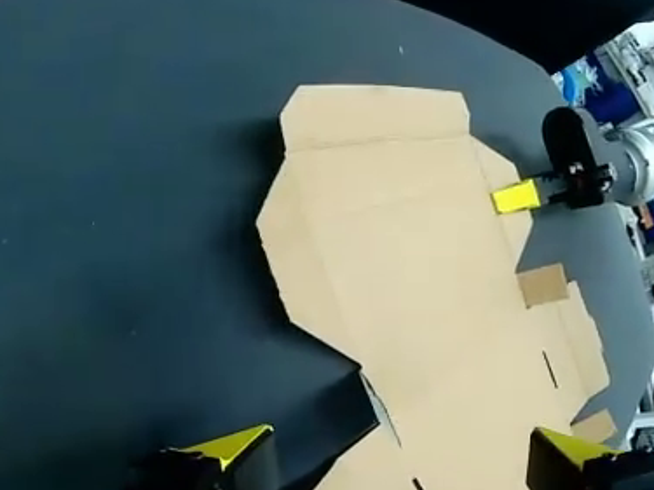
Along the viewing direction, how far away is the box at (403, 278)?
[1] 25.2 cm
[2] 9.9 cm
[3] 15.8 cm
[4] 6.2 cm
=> [1] 25.2 cm
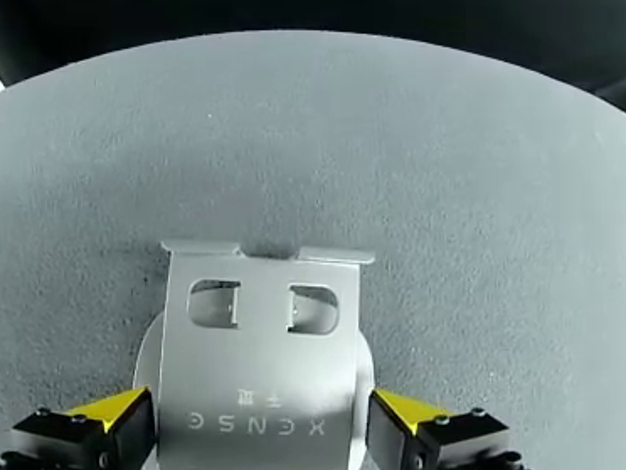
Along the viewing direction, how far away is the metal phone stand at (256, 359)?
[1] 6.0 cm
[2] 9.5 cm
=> [2] 9.5 cm
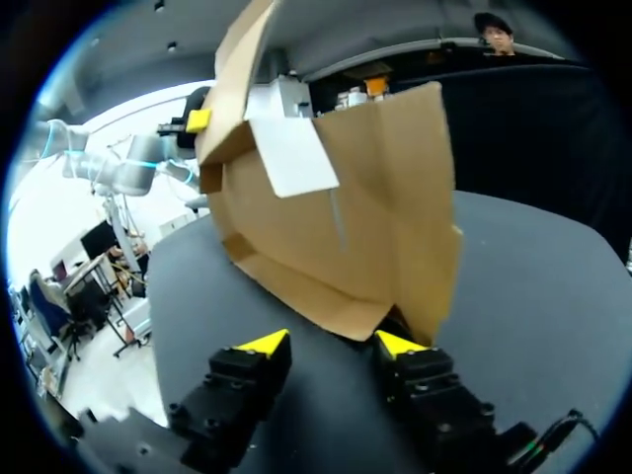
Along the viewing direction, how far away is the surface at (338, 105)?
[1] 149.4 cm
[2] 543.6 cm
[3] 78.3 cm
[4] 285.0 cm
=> [4] 285.0 cm
